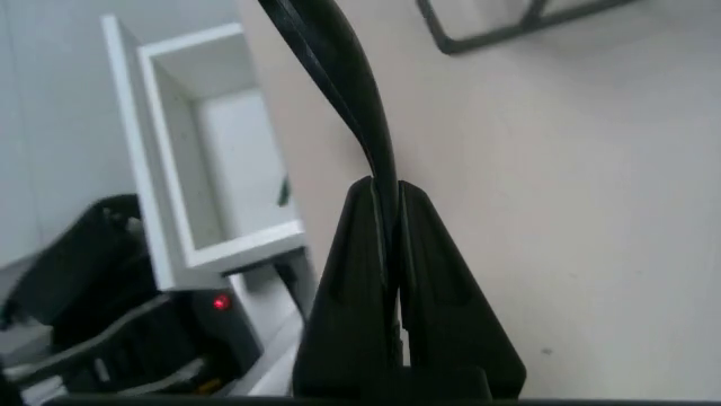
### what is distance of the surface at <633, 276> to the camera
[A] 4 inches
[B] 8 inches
B

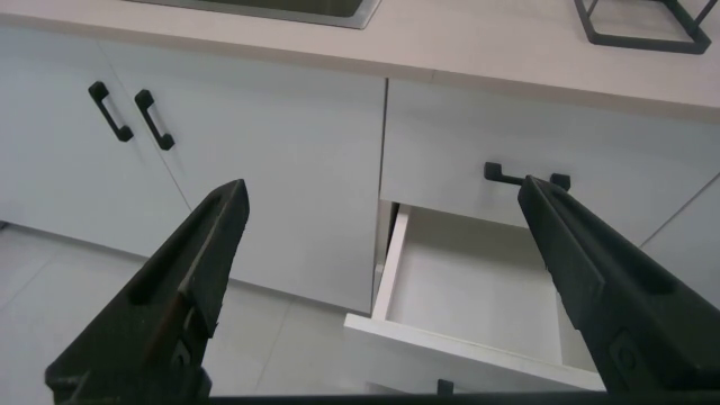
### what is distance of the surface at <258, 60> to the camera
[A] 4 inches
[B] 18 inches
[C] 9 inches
B

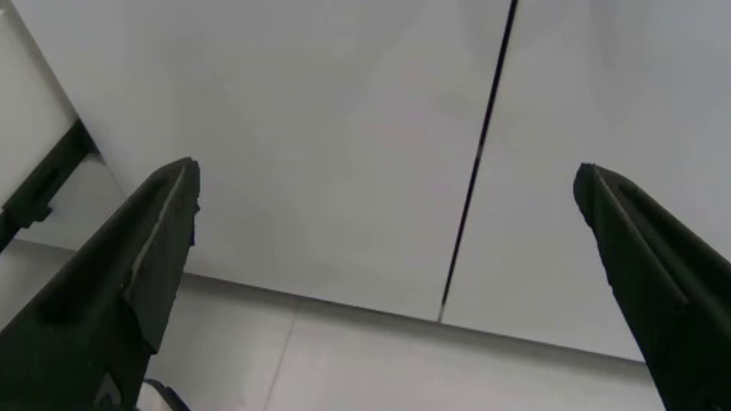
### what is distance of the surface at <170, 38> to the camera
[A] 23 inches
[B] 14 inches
B

